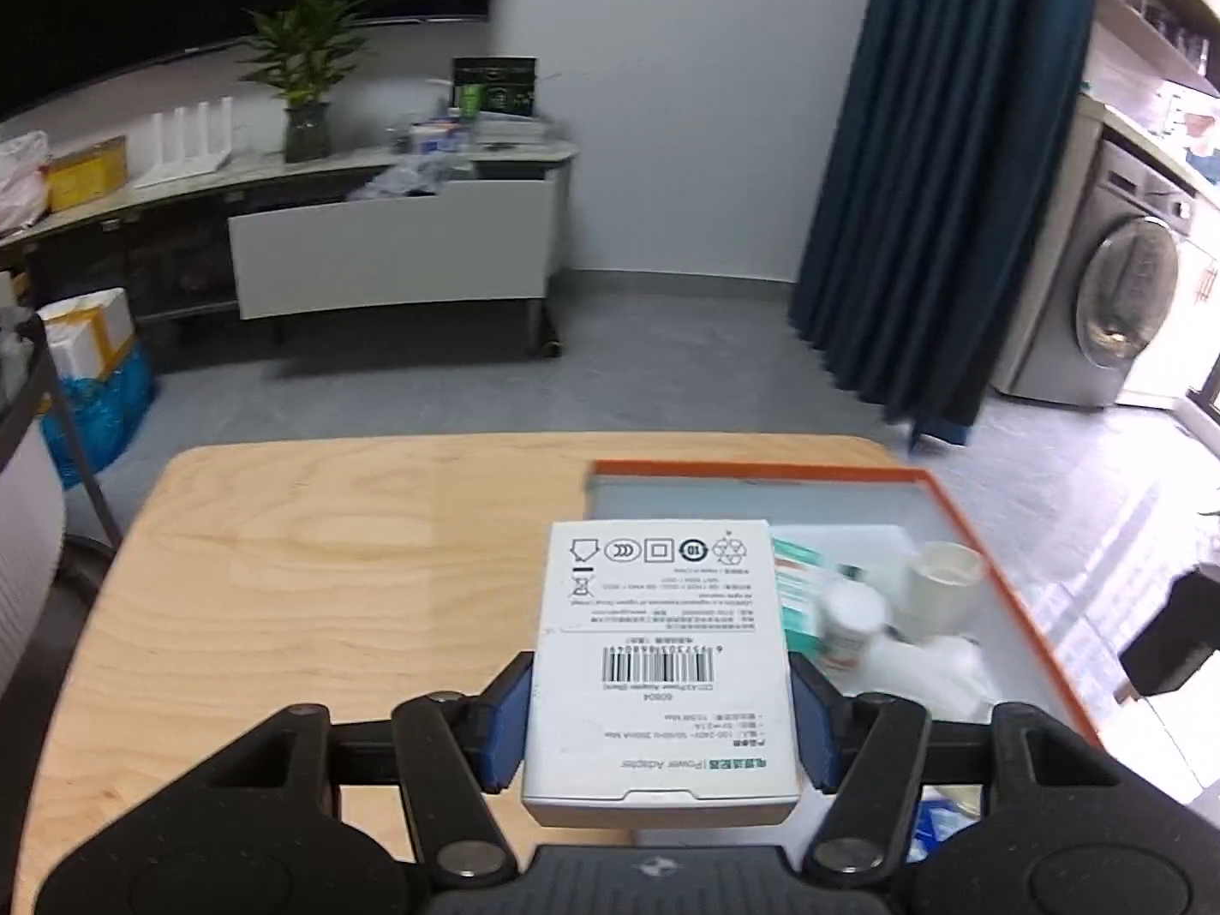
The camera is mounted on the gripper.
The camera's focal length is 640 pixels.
Q1. Would the test x < width / 2 evaluate to true for the small white bottle at 849,622?
A: yes
B: no
A1. B

Q2. Which vertical edge of the picture, left or right, is furthest from the orange-rimmed tray at 990,600?
A: left
B: right
A2. A

